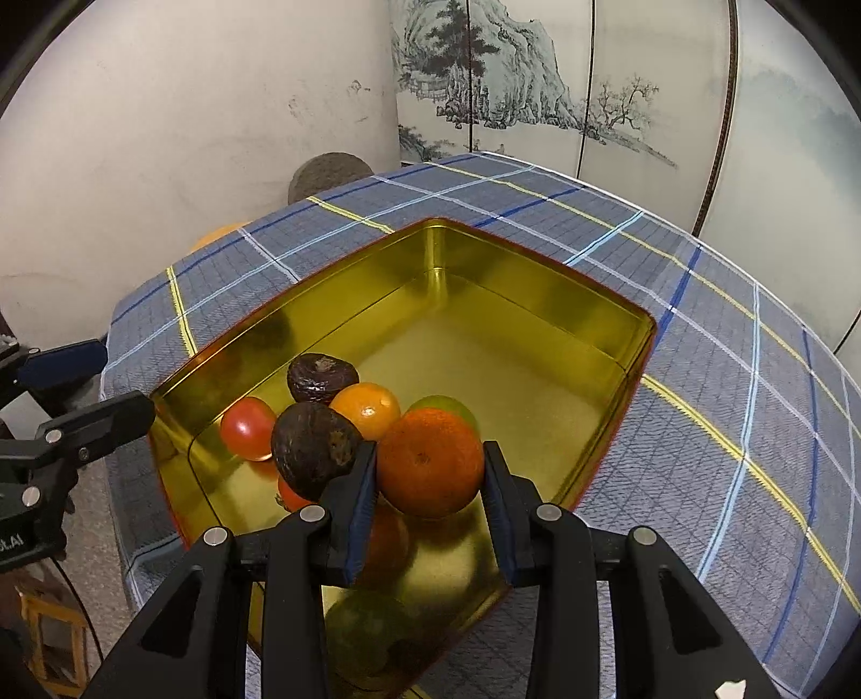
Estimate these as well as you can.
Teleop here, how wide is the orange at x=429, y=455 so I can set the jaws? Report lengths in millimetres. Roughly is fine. Around 34 mm, I'd say.
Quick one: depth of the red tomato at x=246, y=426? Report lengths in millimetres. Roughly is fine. Approximately 144 mm.
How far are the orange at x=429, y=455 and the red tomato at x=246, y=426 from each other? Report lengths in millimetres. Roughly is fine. My estimate is 100 mm.
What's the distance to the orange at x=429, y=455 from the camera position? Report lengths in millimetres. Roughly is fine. Its depth is about 98 mm.
